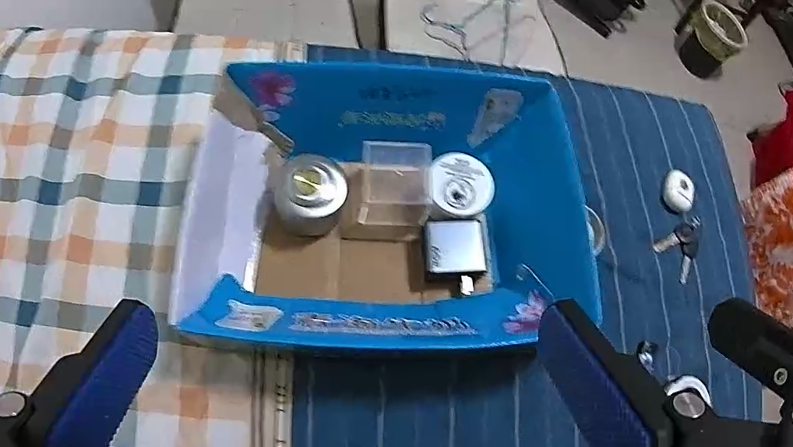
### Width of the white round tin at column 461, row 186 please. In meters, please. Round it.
about 0.07 m

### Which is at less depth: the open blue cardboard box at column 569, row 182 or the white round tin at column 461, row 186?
the open blue cardboard box

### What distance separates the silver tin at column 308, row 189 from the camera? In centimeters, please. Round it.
about 43 cm

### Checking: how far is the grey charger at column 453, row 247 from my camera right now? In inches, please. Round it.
about 17 in

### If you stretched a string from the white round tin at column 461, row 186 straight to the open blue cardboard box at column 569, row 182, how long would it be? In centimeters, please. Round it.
about 11 cm

